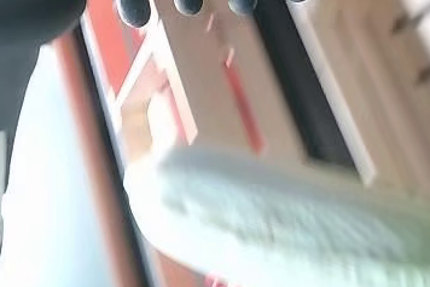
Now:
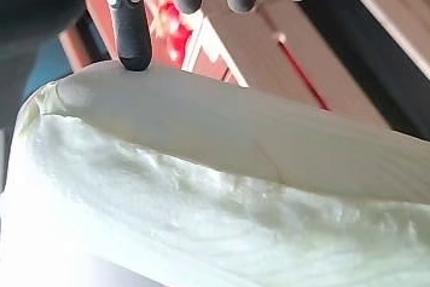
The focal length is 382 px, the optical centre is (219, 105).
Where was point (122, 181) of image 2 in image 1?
out of view
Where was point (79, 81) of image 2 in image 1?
out of view
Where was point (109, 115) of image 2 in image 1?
out of view
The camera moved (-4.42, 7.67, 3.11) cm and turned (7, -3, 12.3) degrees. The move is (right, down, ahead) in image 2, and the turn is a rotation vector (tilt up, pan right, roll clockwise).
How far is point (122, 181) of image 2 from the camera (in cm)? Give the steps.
In image 1: out of view, so can't triangulate
Estimated depth ≈ 13.6 cm
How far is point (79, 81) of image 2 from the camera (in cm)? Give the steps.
In image 1: out of view, so can't triangulate
Estimated depth ≈ 15.5 cm
